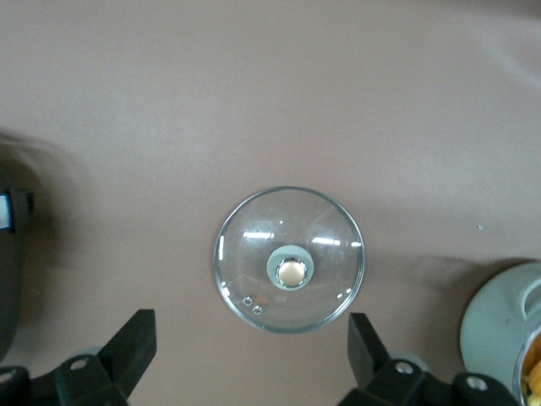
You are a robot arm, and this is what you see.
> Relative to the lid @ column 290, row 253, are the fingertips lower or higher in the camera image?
In the camera image, the fingertips appear lower than the lid @ column 290, row 253.
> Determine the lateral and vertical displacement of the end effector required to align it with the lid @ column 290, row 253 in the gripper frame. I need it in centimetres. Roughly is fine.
It's 4 cm to the right and 4 cm down.
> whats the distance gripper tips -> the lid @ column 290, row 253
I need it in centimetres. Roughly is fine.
Around 33 cm to the lid @ column 290, row 253.
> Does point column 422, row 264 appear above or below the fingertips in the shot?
Point column 422, row 264 appears above the fingertips in the shot.
